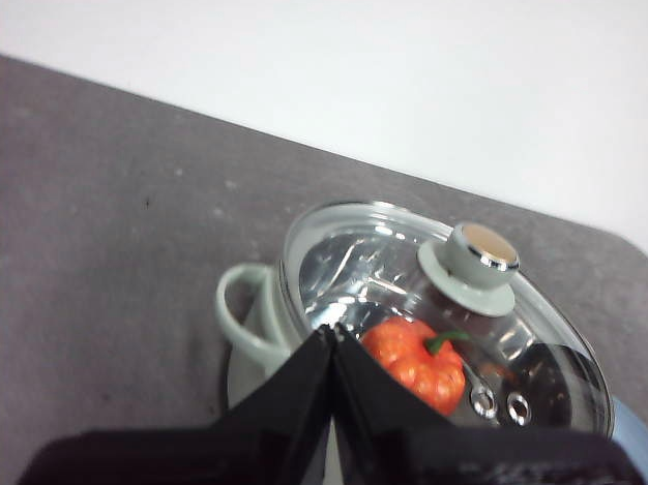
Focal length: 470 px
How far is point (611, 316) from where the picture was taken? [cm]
Looks like 73 cm.
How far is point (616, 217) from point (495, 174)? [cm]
Around 36 cm.
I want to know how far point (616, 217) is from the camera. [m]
1.06 m.
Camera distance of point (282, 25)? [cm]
Around 68 cm.
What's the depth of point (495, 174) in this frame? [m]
It's about 0.92 m away.
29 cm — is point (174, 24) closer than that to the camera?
No
